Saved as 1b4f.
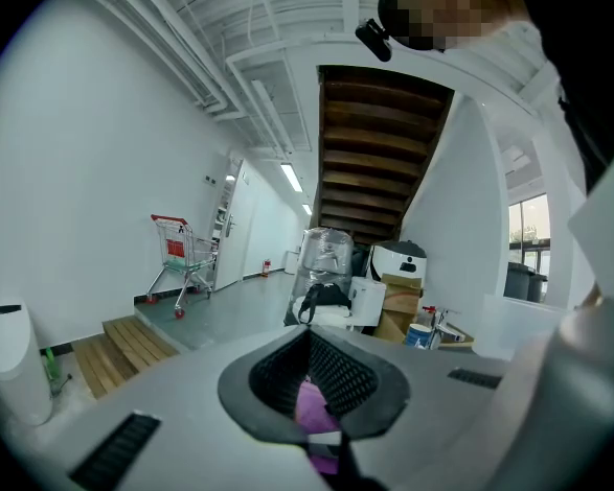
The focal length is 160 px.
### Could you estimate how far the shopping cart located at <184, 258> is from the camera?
That's 4.2 feet.

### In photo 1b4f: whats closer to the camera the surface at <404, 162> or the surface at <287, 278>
That's the surface at <404, 162>.

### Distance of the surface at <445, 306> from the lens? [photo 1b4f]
It's 3.3 feet away.

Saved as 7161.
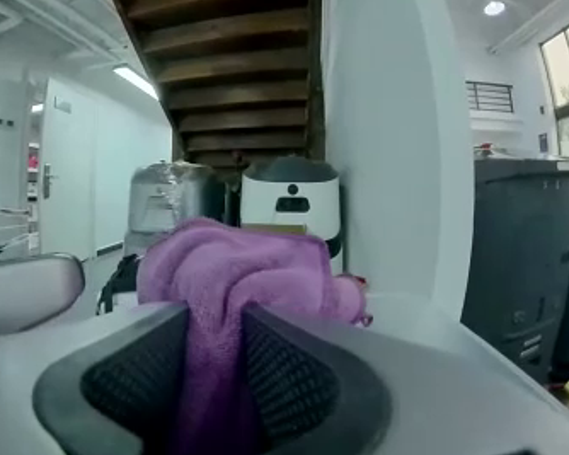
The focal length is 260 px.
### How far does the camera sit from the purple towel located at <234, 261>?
I'd say 0.4 feet.

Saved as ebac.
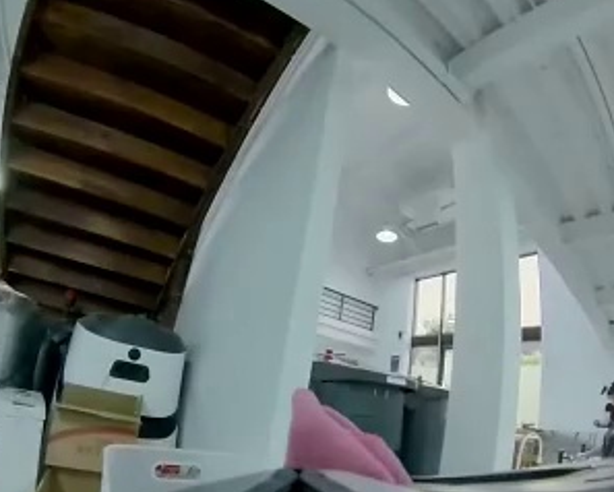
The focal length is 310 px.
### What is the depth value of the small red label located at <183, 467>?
Depth: 1.3 feet.

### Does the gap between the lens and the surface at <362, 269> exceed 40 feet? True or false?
False

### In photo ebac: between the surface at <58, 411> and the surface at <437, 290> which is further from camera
The surface at <437, 290>, it's more distant.

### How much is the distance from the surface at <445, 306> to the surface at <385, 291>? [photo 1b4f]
Around 2.0 feet.

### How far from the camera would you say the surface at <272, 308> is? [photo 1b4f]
It's about 6.6 feet away.

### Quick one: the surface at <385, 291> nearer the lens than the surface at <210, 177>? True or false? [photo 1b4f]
True

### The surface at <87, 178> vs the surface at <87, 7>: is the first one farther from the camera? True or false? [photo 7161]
True

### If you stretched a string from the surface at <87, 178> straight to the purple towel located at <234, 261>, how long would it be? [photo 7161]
Roughly 10.7 feet.

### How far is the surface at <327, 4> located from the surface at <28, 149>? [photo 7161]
Approximately 9.4 feet.

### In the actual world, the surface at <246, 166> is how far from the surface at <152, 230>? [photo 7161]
roughly 4.3 feet

